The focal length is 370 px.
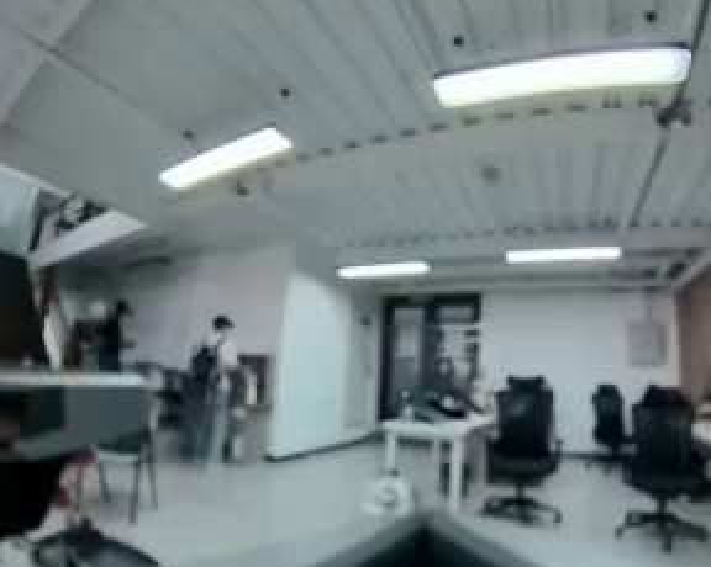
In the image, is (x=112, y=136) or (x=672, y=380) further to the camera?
(x=672, y=380)

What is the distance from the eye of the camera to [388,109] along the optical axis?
2513 millimetres

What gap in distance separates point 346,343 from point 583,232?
3771mm

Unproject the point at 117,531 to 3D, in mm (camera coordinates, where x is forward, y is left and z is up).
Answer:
(1891, 1575, -1484)

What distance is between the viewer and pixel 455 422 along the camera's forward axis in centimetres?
268.6

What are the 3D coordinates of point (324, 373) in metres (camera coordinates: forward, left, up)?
(5.226, 0.462, -1.280)

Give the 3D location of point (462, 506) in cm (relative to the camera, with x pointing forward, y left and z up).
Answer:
(274.1, -88.4, -193.5)

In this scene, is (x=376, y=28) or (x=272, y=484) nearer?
(x=376, y=28)

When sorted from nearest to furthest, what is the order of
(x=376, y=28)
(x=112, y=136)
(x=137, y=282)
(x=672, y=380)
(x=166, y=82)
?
1. (x=376, y=28)
2. (x=166, y=82)
3. (x=112, y=136)
4. (x=672, y=380)
5. (x=137, y=282)

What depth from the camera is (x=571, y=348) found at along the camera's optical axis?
15.810 ft

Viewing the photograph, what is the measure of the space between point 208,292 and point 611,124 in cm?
516.1

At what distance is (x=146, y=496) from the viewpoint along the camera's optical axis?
2.564 m

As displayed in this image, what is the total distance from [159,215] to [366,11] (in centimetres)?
331.9

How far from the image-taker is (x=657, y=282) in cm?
412.2

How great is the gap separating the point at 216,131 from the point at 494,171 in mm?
2316

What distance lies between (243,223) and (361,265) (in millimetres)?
1562

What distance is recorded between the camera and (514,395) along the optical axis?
286.4 centimetres

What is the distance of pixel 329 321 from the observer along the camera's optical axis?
5457 mm

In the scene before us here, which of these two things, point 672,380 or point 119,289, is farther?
point 119,289

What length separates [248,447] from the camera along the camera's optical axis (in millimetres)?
4108

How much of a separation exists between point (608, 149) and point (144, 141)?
379.8 centimetres

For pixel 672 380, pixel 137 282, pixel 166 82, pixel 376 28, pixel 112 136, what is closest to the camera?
pixel 376 28

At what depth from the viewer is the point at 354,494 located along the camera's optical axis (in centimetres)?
313.8
